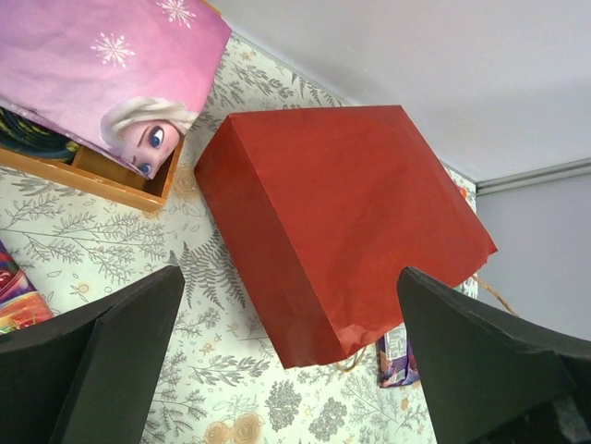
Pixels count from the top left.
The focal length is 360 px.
**Question:** need to line the fingers up with the red paper bag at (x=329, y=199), which way, left or right?
**Answer:** Right.

**Question:** Along the direction of approach, how far does the red paper bag lie ahead of the tips? [millimetres] No need to be exact.
**Answer:** About 198 millimetres.

